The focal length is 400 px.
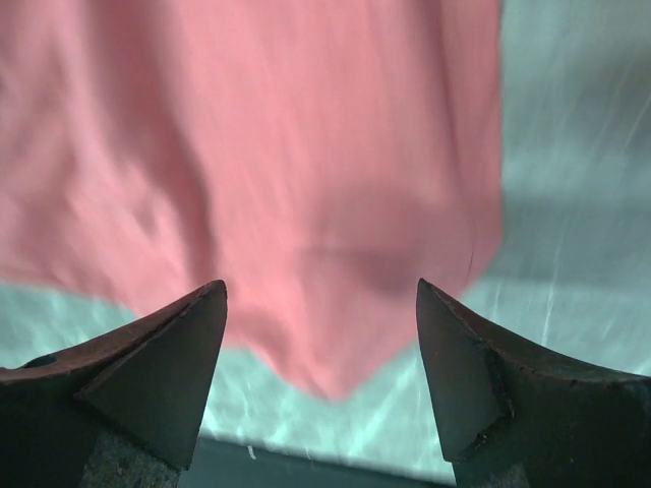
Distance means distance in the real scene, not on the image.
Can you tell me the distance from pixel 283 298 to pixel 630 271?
0.160 metres

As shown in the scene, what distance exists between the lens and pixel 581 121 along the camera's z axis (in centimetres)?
14.9

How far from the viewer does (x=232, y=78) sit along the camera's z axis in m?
0.172

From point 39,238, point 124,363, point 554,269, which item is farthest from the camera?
point 39,238

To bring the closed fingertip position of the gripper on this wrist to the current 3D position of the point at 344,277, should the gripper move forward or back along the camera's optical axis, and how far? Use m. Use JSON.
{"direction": "forward", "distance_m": 0.050}

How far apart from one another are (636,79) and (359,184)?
0.108m

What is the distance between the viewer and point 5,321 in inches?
10.77

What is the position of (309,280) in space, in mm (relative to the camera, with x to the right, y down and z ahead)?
(-12, 19, 204)

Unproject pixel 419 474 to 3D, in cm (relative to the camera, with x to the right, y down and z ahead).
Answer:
(5.3, 14.3, 24.4)

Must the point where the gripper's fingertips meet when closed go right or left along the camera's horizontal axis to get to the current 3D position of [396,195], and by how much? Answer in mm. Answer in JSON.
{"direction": "right", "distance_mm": 33}

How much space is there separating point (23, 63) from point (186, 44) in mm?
89

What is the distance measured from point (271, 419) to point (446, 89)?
21.5 centimetres

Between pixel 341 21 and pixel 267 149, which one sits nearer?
pixel 341 21

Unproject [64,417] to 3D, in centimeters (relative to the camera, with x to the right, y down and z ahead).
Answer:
(-4.1, 2.7, 6.1)

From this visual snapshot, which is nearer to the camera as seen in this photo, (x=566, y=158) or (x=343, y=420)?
(x=566, y=158)

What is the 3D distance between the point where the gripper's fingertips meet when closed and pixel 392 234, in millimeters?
52

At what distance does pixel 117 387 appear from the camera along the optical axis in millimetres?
75

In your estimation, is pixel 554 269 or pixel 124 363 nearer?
pixel 124 363

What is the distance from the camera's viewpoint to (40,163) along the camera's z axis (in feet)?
0.697

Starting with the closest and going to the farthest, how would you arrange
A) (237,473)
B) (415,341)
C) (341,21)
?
(341,21), (415,341), (237,473)

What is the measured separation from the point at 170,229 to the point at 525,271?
0.176 meters

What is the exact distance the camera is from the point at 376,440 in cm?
24.0

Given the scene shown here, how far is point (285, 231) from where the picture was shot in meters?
0.196

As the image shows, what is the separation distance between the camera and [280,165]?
18.3 cm

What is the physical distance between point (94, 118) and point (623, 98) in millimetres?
229

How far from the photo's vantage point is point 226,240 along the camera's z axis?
206mm

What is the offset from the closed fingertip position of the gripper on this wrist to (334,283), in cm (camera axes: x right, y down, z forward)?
(0.5, 0.2, 5.3)
